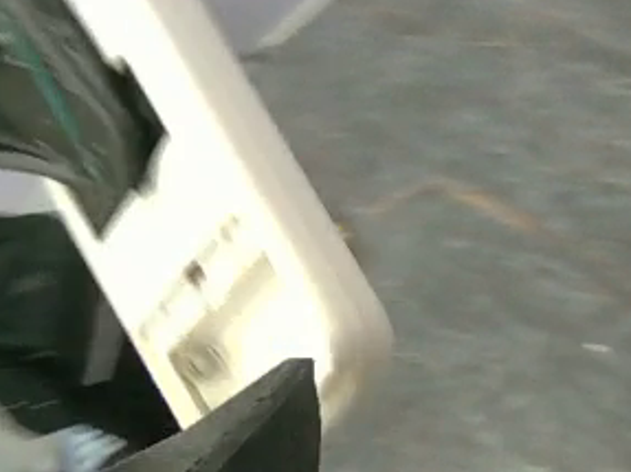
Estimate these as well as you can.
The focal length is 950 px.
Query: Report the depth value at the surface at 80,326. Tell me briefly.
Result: The depth of the surface at 80,326 is 18.0 inches.
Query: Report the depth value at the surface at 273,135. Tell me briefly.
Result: The depth of the surface at 273,135 is 6.5 inches.
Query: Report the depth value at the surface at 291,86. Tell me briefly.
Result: The depth of the surface at 291,86 is 25.6 inches.
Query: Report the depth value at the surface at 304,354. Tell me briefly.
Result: The depth of the surface at 304,354 is 6.2 inches.
